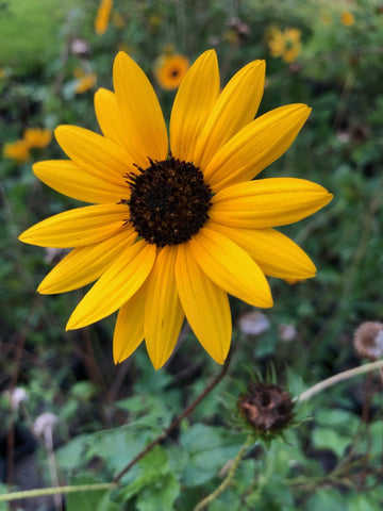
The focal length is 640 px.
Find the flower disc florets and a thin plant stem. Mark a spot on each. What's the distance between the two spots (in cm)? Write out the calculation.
Flower disc florets: at (168, 201), depth ≈ 15.6 cm
Thin plant stem: at (176, 421), depth ≈ 15.3 cm
Gap in the image plane ≈ 5.3 cm
Depth gap = 15.6 − 15.3 = 0.3 cm
Total distance = √(gap in the image plane² + depth gap²) = √(5.3² + 0.3²) = 5.3 cm
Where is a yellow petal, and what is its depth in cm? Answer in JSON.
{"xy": [267, 202], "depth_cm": 13.9}
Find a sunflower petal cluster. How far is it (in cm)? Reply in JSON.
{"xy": [167, 207], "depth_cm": 15.6}
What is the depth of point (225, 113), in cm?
14.4
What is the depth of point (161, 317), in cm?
14.5
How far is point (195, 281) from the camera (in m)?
0.146
